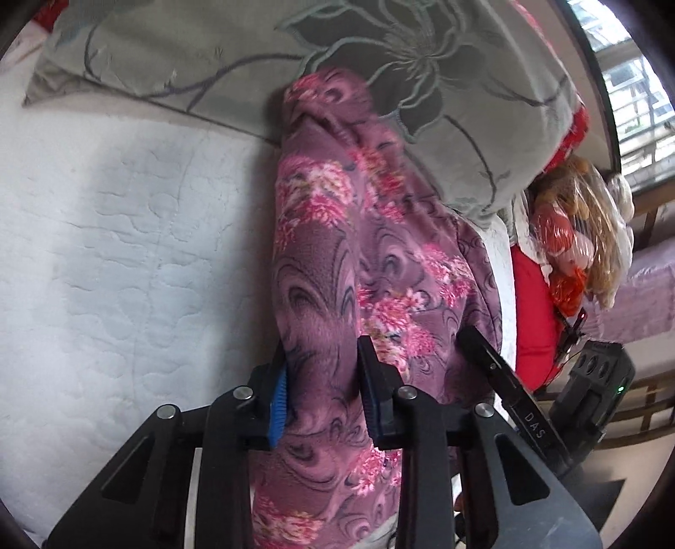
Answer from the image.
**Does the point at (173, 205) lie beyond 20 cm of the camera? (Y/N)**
N

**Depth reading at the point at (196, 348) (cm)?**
13.8

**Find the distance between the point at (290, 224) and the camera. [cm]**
12.7

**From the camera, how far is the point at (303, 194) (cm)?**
13.2

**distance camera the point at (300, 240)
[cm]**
12.3

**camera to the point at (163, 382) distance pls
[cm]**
12.2

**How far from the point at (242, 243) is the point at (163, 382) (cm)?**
10.4

